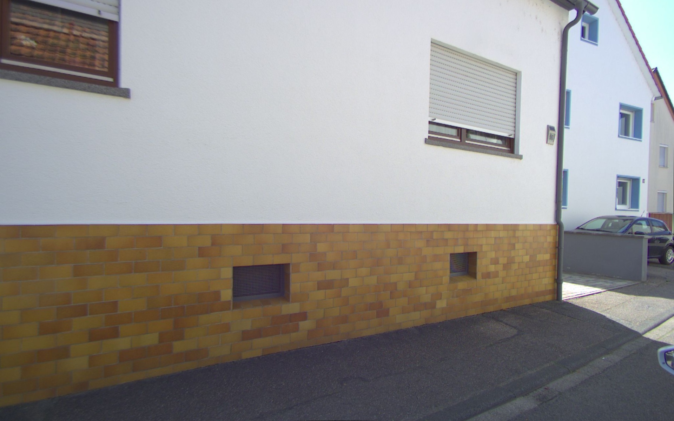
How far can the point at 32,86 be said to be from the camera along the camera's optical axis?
2.49 metres

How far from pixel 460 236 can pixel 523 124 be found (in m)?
2.23

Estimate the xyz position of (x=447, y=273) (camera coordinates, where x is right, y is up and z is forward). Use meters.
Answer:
(1.52, -0.82, 4.87)

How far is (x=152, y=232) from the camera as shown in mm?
2897

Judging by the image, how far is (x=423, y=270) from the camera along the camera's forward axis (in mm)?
4456

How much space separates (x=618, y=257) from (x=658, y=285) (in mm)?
1144

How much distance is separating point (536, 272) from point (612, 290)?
2432 millimetres

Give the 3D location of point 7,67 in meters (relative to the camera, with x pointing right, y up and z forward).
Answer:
(-2.40, 1.01, 2.49)

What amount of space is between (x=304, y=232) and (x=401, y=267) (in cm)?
136

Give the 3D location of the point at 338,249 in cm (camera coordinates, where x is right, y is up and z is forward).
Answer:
(-1, -38, 380)

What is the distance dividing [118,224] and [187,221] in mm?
511

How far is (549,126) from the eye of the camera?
5.70 m

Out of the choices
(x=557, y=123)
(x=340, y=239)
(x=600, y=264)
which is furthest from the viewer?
(x=600, y=264)

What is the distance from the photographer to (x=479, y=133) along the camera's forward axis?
5.62 meters

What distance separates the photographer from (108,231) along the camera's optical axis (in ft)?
8.95

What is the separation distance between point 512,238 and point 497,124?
1738mm

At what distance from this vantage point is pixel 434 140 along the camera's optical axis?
14.9 ft

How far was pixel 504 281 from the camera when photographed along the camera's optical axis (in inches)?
212

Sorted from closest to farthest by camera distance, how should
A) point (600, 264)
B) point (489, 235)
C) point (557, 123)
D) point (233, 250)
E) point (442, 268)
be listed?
point (233, 250), point (442, 268), point (489, 235), point (557, 123), point (600, 264)

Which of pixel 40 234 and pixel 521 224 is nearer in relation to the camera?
pixel 40 234

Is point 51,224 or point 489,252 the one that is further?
point 489,252

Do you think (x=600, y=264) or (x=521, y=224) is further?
(x=600, y=264)

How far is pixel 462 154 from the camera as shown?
191 inches
